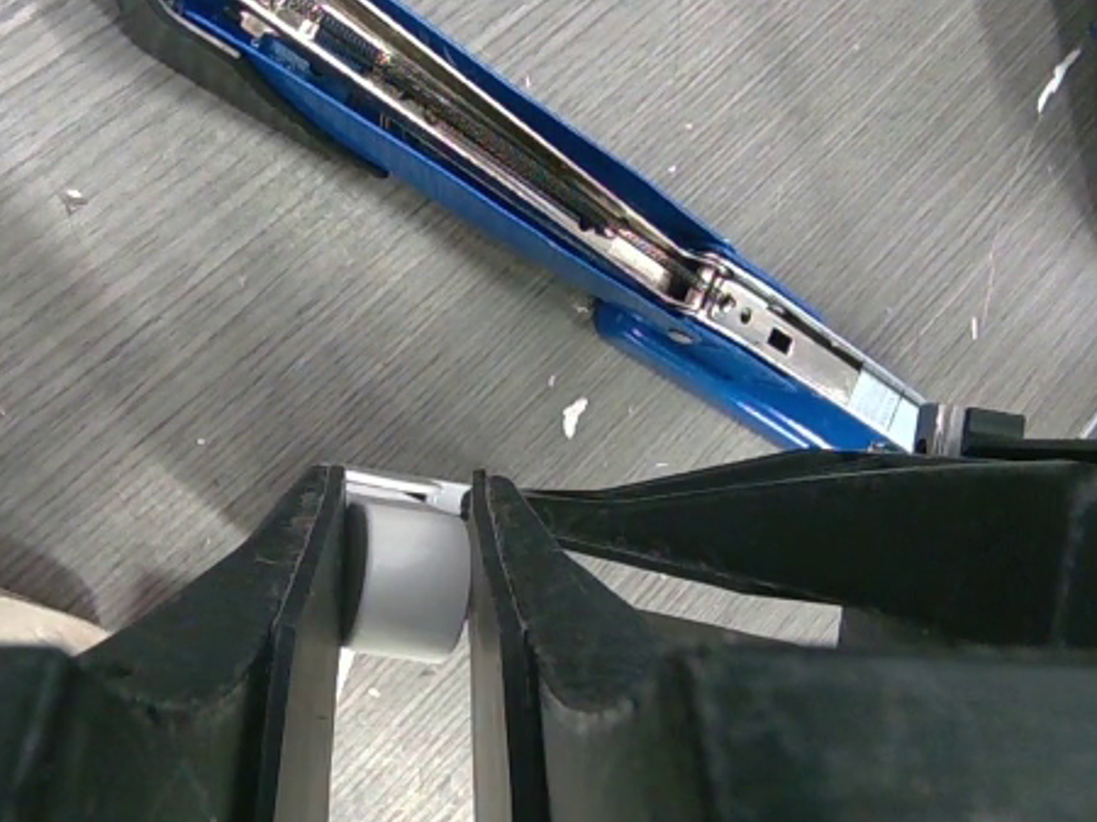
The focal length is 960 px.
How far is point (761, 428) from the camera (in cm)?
27.3
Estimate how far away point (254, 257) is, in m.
0.19
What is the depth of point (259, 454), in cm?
19.7
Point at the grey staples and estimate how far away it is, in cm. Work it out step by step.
Pixel: (408, 591)
Opposite edges: (407, 503), (407, 657)
Apparent size = 657 - 503 = 154 px
Actual size ≈ 2.2 cm
Distance from the camera = focal length × actual size / apparent size = 960 × 2.2 / 154 = 13.7 cm
